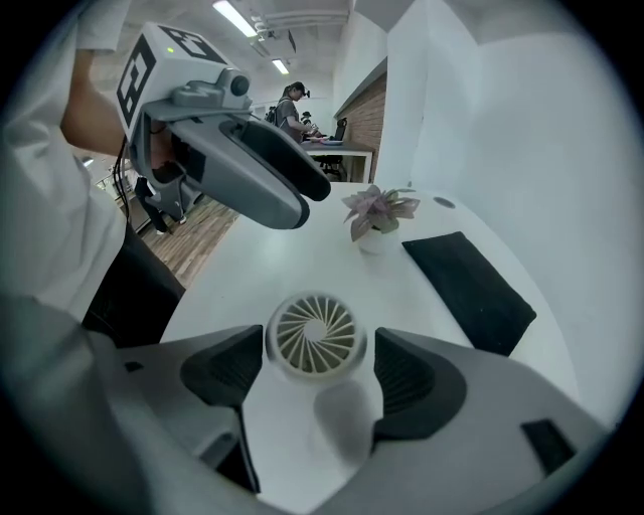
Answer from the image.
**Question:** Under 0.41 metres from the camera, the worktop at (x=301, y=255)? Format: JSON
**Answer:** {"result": true}

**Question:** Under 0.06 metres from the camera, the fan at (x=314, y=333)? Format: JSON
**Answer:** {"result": false}

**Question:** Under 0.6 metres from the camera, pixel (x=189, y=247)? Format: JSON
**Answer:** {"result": false}

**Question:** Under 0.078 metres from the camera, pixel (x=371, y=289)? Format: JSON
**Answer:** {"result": false}

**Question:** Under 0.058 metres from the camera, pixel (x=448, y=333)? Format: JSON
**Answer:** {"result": false}

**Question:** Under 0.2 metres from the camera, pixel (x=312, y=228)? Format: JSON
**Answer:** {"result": false}

